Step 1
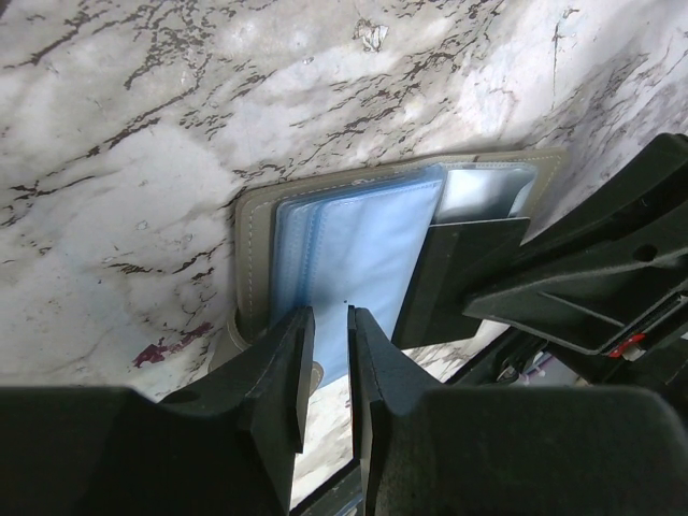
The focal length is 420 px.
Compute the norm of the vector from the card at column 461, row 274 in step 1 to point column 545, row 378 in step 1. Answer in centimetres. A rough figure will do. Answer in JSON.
{"result_cm": 41}
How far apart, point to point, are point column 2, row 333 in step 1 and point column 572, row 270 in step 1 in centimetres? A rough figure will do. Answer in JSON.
{"result_cm": 20}
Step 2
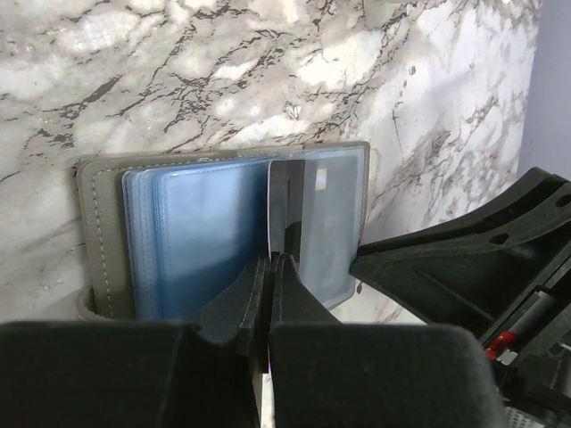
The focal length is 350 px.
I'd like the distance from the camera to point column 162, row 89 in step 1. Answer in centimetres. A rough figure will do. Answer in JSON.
{"result_cm": 9}
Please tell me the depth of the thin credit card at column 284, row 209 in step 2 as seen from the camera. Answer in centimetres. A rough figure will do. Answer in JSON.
{"result_cm": 16}
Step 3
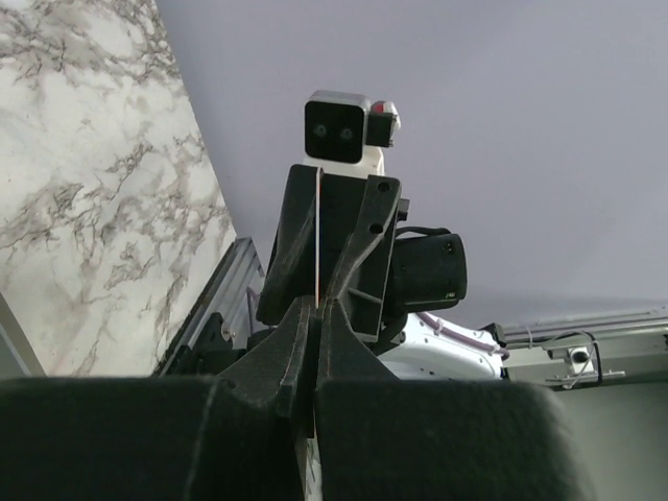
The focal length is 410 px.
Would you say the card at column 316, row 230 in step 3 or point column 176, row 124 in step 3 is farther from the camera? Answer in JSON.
{"result": "point column 176, row 124 in step 3"}
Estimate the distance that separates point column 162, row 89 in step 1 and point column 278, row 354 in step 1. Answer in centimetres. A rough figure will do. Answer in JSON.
{"result_cm": 6}
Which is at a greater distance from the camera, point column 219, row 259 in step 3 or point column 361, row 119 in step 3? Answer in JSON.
{"result": "point column 219, row 259 in step 3"}
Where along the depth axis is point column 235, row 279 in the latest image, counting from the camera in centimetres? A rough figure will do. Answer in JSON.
{"result_cm": 69}
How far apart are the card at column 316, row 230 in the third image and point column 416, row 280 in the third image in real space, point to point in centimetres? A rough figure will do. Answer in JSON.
{"result_cm": 12}
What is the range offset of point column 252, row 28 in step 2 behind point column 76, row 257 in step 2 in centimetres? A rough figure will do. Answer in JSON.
{"result_cm": 3}
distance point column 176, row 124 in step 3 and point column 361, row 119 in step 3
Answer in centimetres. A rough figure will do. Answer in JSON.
{"result_cm": 41}
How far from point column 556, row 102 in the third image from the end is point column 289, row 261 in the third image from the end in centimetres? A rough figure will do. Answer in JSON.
{"result_cm": 16}
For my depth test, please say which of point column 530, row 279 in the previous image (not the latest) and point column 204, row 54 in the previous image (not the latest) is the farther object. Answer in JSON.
{"result": "point column 530, row 279 in the previous image (not the latest)"}
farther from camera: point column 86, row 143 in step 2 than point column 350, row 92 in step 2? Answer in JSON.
{"result": false}
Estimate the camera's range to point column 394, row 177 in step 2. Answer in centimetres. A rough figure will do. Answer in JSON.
{"result_cm": 26}
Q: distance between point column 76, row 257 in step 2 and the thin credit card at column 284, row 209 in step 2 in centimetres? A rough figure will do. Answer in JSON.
{"result_cm": 8}
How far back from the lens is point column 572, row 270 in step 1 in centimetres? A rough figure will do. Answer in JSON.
{"result_cm": 19}
